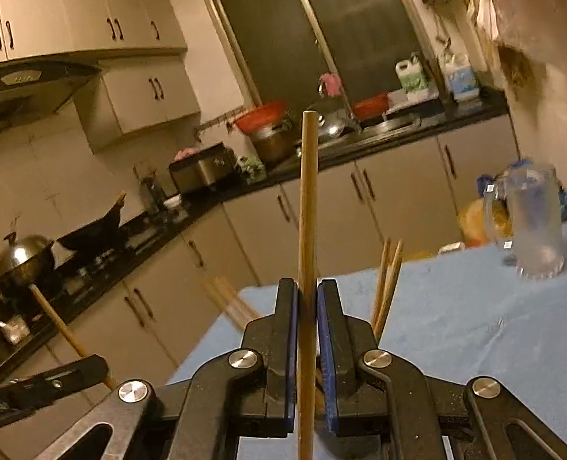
Operator: the camera and the point at [430, 132] less than 0.9m apart? (Y/N)
Robot: N
Operator: Please report the distance between the lens and the point at [422, 83]. In m, please.
Robot: Maybe 1.69m.
Operator: Range to the point at [86, 205]? In m, please.
Robot: 1.62m, roughly.
Operator: Which is further into the scene, the point at [522, 298] or the point at [228, 38]?
Robot: The point at [228, 38], by depth.
